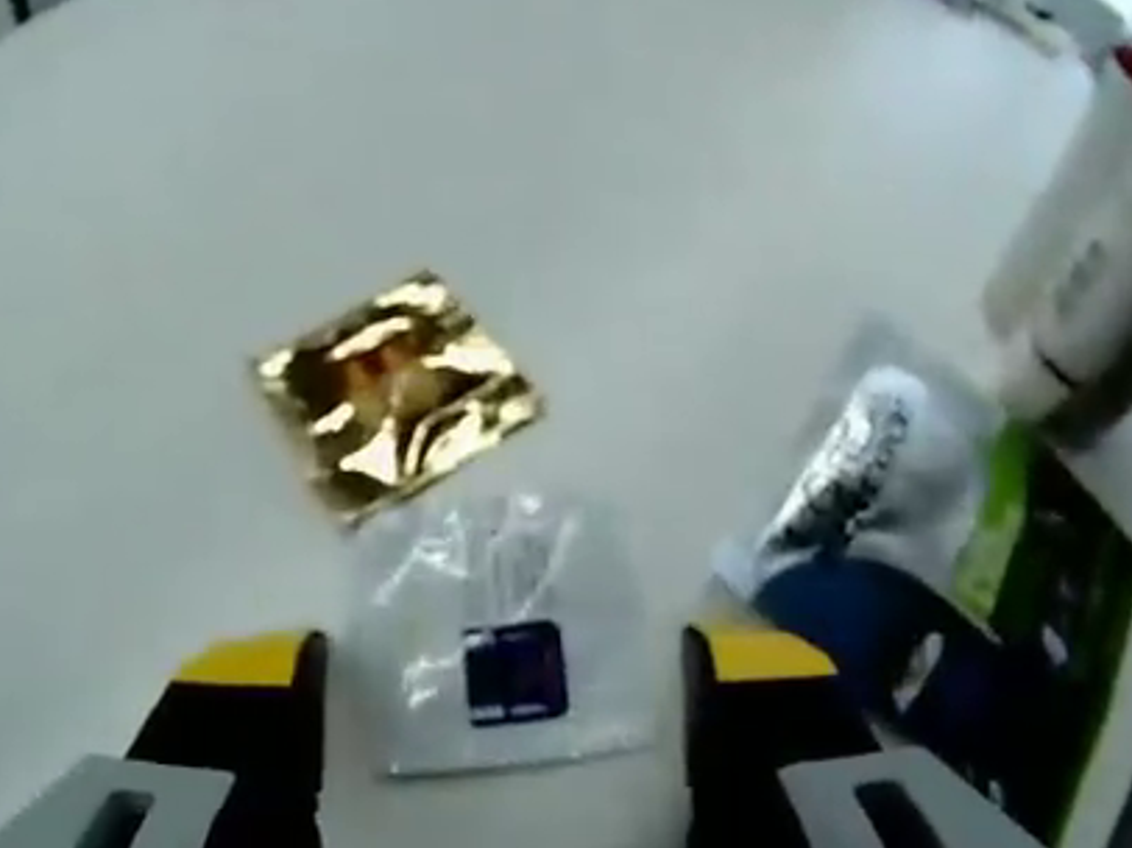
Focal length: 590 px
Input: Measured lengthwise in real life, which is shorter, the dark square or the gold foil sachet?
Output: dark square
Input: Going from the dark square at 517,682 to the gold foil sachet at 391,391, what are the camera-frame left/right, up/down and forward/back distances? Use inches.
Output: left by 1.3; up by 2.4; forward by 1.7
